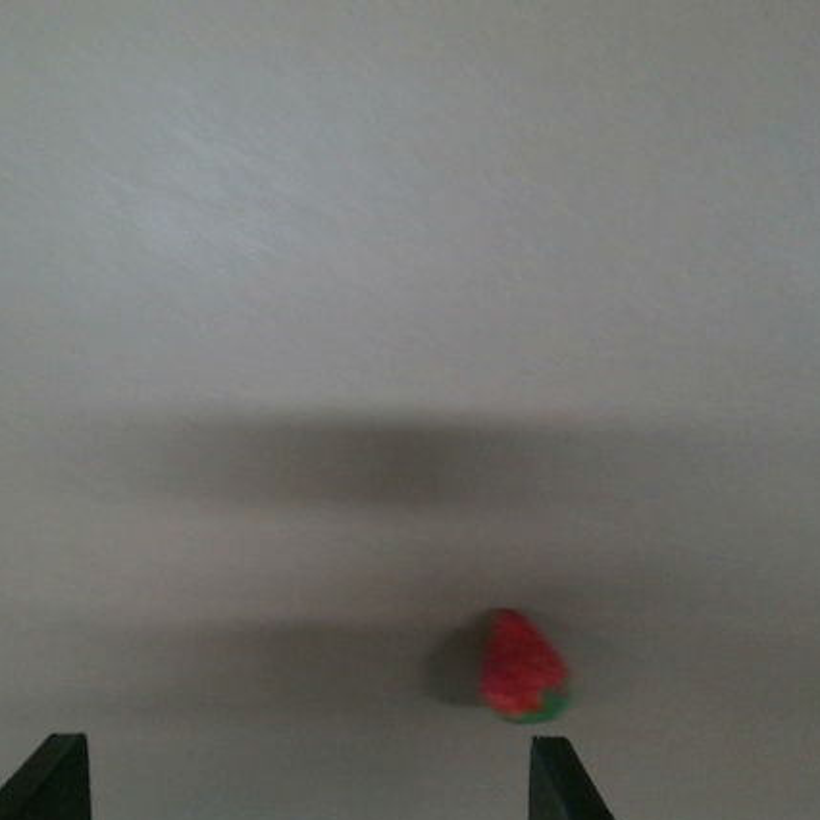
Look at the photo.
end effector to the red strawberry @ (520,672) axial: 9 cm
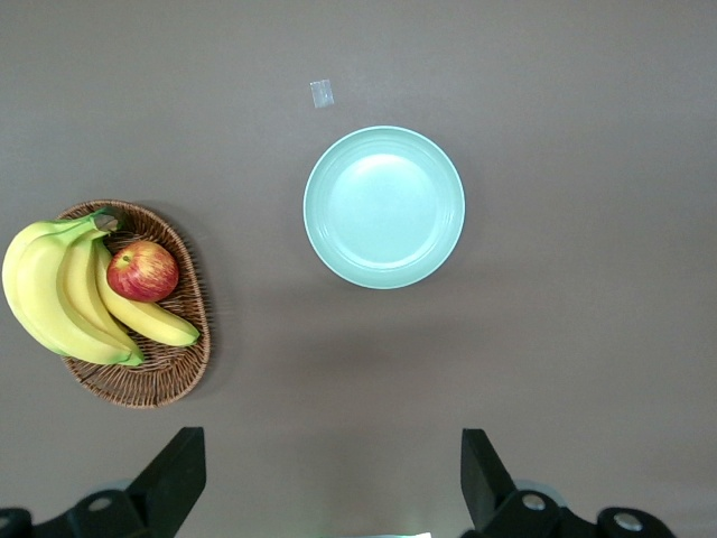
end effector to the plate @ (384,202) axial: 40 cm
